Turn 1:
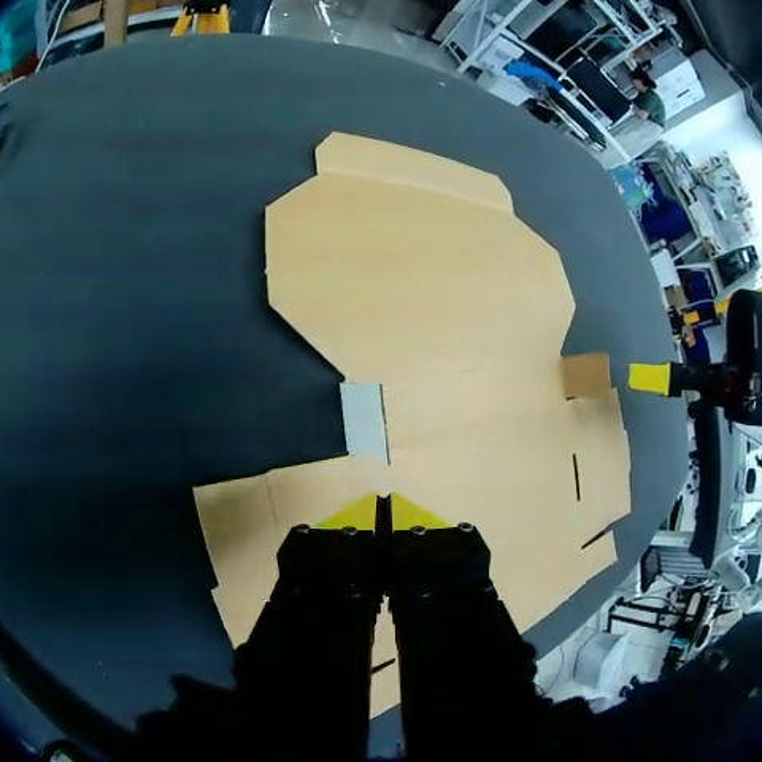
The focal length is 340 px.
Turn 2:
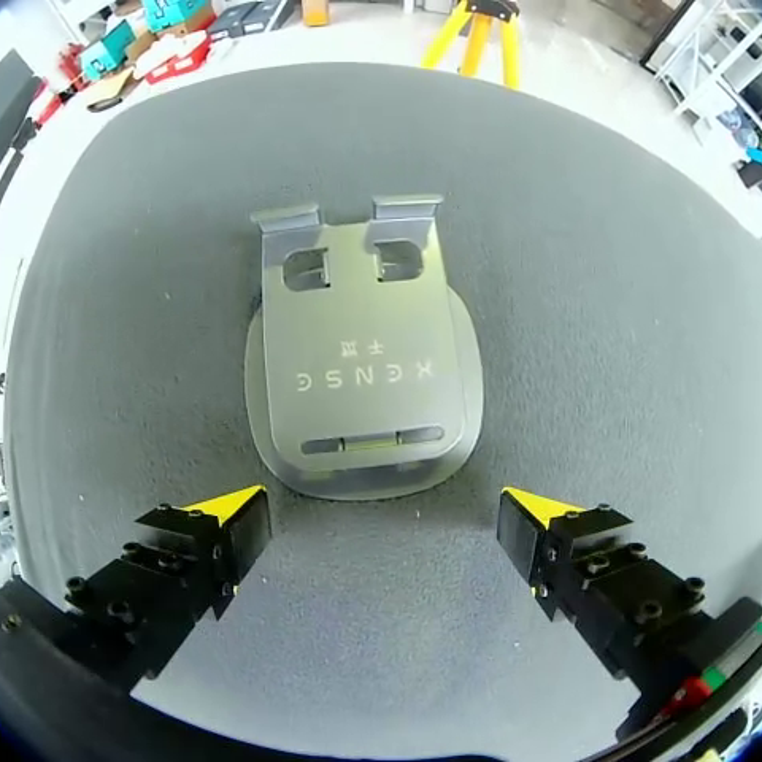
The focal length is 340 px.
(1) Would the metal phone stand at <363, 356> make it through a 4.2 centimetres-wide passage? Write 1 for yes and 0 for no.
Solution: 0
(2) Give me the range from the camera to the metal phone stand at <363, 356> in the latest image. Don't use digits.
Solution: ten centimetres
